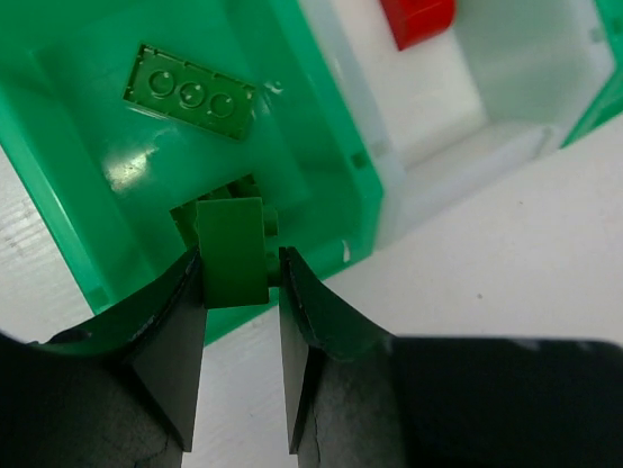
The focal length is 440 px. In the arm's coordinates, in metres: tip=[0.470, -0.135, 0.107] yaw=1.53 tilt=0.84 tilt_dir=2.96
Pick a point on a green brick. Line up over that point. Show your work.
Green brick: pixel (232, 246)
Going straight down, the gripper lands at: (244, 253)
Error right in the image ~ -0.005 m
Error up in the image ~ 0.005 m
Image right, in the arm's axes = (cos(yaw), sin(yaw)) = (cos(1.53), sin(1.53)) = (0.041, 0.999)
Image up, in the arm's axes = (-sin(yaw), cos(yaw)) = (-0.999, 0.041)
Move = error right * image right + error up * image up = -0.005 * (0.041, 0.999) + 0.005 * (-0.999, 0.041) = (-0.005, -0.005) m
Goal = tip + move = (0.470, -0.135) + (-0.005, -0.005) = (0.465, -0.140) m
Distance to move = sqrt((-0.005)**2 + (-0.005)**2) = 0.007 m
Lined up before the move (within 0.02 m)? 0.007 < 0.02, so yes
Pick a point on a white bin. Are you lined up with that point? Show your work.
White bin: pixel (533, 75)
Going straight down, the gripper lands at: (244, 253)
Error right in the image ~ 0.153 m
Error up in the image ~ 0.079 m
Image right, in the arm's axes = (cos(yaw), sin(yaw)) = (cos(1.53), sin(1.53)) = (0.041, 0.999)
Image up, in the arm's axes = (-sin(yaw), cos(yaw)) = (-0.999, 0.041)
Move = error right * image right + error up * image up = 0.153 * (0.041, 0.999) + 0.079 * (-0.999, 0.041) = (-0.073, 0.156) m
Goal = tip + move = (0.470, -0.135) + (-0.073, 0.156) = (0.397, 0.021) m
Distance to move = sqrt((-0.073)**2 + 0.156**2) = 0.172 m
Lined up (within 0.02 m)? 0.172 >= 0.02, so no
